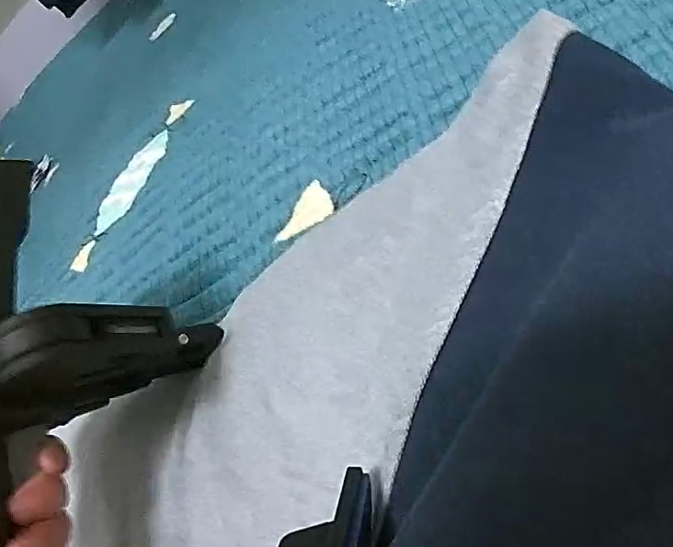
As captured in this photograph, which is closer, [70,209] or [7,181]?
[7,181]

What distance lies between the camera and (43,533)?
168mm

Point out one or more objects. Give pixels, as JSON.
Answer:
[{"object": "grey-lined navy garment", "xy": [598, 392]}]

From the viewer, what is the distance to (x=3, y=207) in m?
0.191

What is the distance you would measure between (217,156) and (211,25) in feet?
0.829

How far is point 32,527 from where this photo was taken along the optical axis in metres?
0.167

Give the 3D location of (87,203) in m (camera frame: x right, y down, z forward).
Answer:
(-0.245, -0.074, 0.522)

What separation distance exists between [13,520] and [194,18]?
584mm

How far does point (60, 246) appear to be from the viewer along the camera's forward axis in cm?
52.6

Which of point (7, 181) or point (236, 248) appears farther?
point (236, 248)

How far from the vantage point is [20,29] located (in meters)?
0.989

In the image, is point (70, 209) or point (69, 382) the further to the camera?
point (70, 209)

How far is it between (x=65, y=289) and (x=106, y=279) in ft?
0.271

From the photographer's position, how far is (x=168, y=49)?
60.3cm

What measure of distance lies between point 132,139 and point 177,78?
0.241 ft

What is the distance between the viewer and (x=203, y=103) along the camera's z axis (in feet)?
1.494

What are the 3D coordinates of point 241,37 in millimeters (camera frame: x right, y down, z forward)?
(-91, -215, 485)

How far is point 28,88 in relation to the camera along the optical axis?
1092 millimetres
